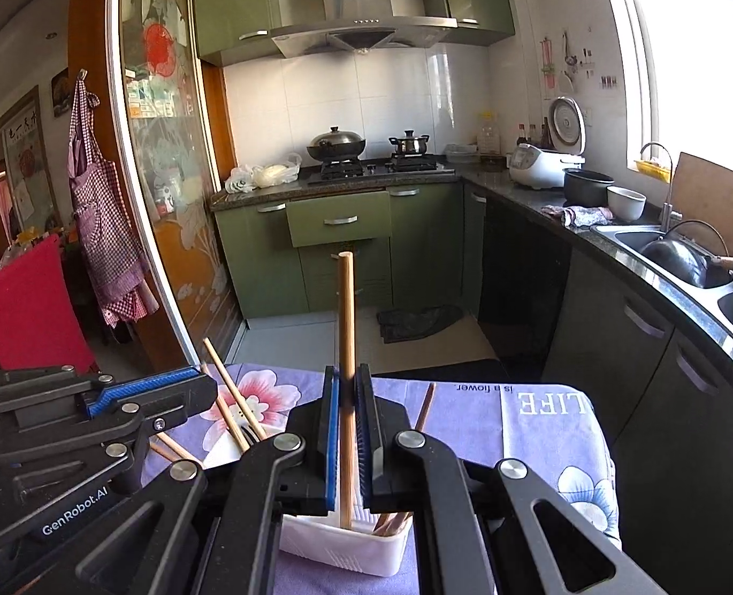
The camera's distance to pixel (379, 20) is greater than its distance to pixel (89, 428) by 109.7 centimeters.
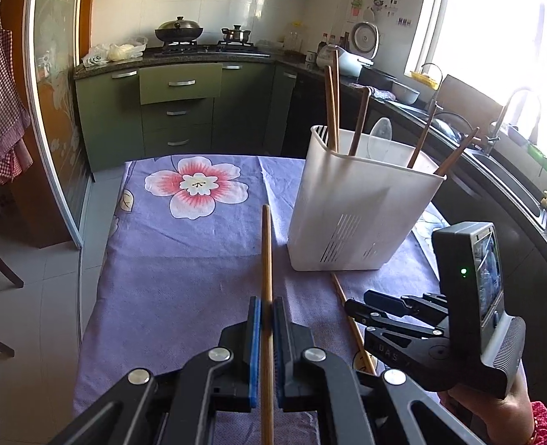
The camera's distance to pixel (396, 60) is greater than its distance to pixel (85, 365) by 107.4 centimeters.
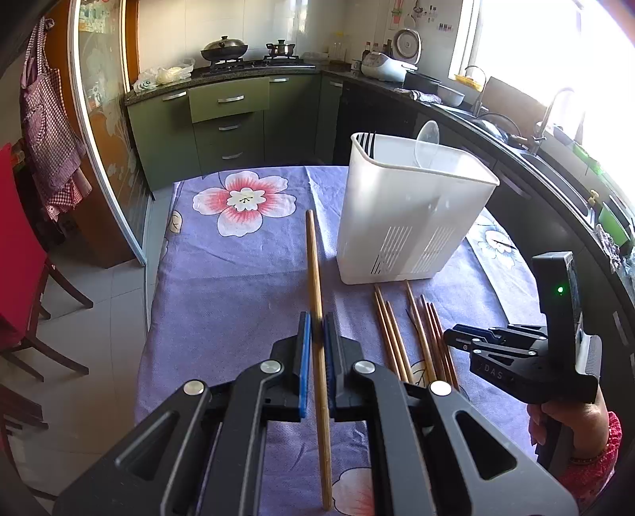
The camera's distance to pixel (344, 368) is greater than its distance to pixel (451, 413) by 2.7 centimeters.
